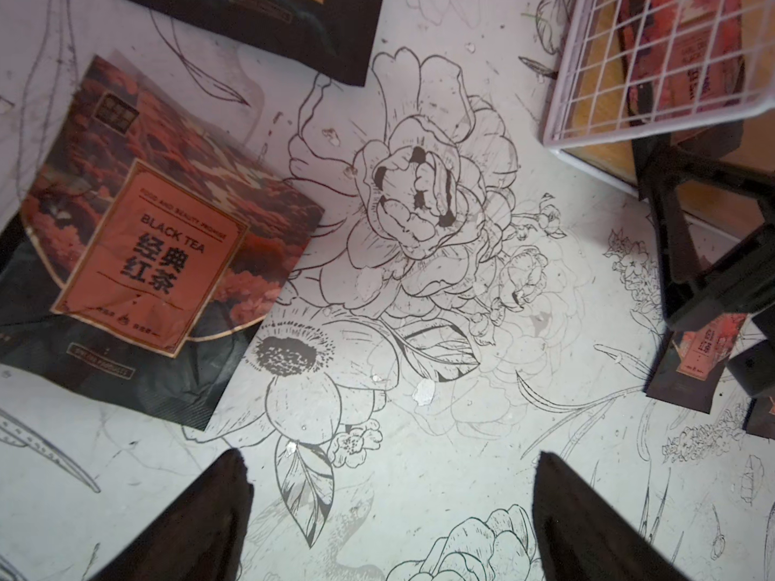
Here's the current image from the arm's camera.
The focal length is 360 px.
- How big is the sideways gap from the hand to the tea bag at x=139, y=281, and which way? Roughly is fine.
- 8 centimetres left
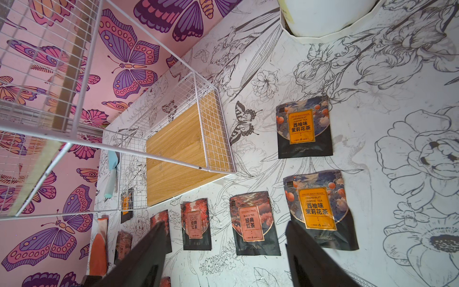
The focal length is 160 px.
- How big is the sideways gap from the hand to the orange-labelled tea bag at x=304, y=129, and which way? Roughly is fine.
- 12 centimetres right
